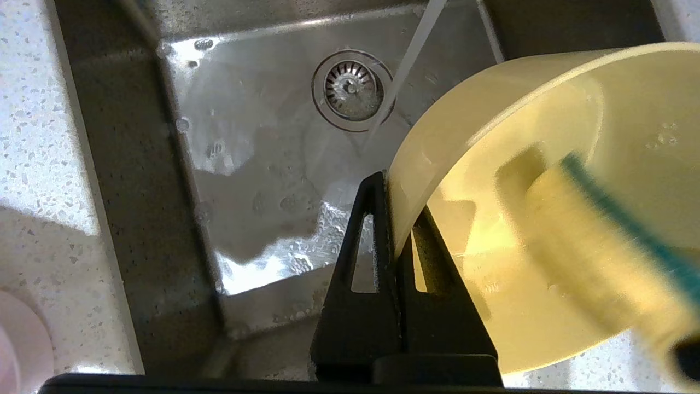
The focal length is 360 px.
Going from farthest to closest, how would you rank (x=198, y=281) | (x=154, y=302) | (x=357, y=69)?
(x=357, y=69) → (x=198, y=281) → (x=154, y=302)

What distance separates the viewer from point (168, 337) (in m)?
0.27

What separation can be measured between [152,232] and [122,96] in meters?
0.12

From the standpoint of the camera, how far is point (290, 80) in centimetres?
48.3

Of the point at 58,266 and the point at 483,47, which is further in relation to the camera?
the point at 483,47

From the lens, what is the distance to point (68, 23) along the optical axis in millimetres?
247

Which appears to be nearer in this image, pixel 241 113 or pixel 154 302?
pixel 154 302

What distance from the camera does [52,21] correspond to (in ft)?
0.75

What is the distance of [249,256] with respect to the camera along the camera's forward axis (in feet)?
1.45

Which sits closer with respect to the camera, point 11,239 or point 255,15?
point 11,239

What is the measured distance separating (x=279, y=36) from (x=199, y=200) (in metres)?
0.25

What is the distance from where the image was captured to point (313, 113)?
484 millimetres

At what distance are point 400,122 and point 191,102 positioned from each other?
28.0 centimetres

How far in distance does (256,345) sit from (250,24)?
407mm

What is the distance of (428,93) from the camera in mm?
508

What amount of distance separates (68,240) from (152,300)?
0.08 m

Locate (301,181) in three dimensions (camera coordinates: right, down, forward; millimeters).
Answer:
(-66, -27, 468)

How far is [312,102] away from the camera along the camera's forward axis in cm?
48.5

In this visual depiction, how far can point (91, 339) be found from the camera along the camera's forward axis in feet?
0.68

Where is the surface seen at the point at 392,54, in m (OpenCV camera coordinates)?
(0.059, -0.214, 0.514)

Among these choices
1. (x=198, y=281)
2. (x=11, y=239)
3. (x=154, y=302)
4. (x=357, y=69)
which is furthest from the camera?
(x=357, y=69)

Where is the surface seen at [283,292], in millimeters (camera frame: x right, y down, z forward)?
(-85, 113, 444)

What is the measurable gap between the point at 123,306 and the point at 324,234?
0.874ft
